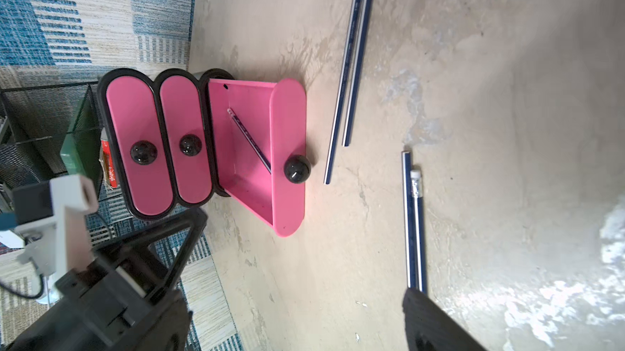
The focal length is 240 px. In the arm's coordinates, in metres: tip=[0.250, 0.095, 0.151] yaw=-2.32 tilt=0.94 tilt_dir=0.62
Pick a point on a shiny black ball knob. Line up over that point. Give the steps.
Shiny black ball knob: pixel (297, 166)
Spot straight below the gripper: (450, 209)
Offset right in the image: about -0.141 m
Offset up in the image: about 0.002 m
Image right, in the arm's axes = (cos(yaw), sin(yaw)) = (cos(-2.32), sin(-2.32)) = (-0.681, -0.732)
Image up, in the arm's axes = (-sin(yaw), cos(yaw)) = (0.732, -0.681)
Move = offset right * image right + offset up * image up = -0.141 * (-0.681, -0.732) + 0.002 * (0.732, -0.681) = (0.097, 0.102) m
Target = tip + move = (0.250, 0.095) + (0.097, 0.102) = (0.347, 0.197) m
Length of the move = sqrt(0.097^2 + 0.102^2) = 0.141 m
Lined up before the move (within 0.02 m)? 0.141 >= 0.02, so no
